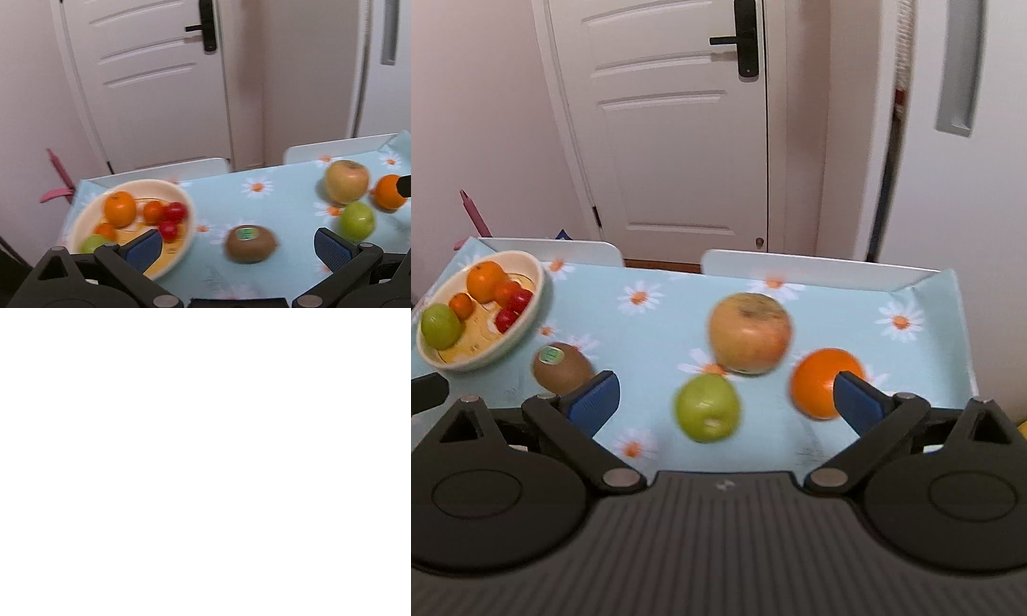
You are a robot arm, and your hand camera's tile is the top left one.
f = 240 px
**Question:** What's the actual width across the brown kiwi at (251,243)?
1. 4.8 cm 2. 2.7 cm
**Answer:** 1. 4.8 cm

**Question:** Which is more close to camera, the small green apple at (357,221) or the cream bowl at (182,198)?
1. the cream bowl 2. the small green apple
**Answer:** 2. the small green apple

**Question:** The brown kiwi at (251,243) and the white door at (150,64): which is further from the camera?
1. the brown kiwi 2. the white door
**Answer:** 2. the white door

**Question:** How far is the orange at (388,193) from me, looking through this camera?
1. 16.9 cm 2. 32.0 cm 3. 60.5 cm 4. 8.9 cm
**Answer:** 2. 32.0 cm

**Question:** How far apart are the brown kiwi at (251,243) and the small green apple at (357,221) in real space, point to point?
1. 7.1 cm 2. 13.8 cm
**Answer:** 2. 13.8 cm

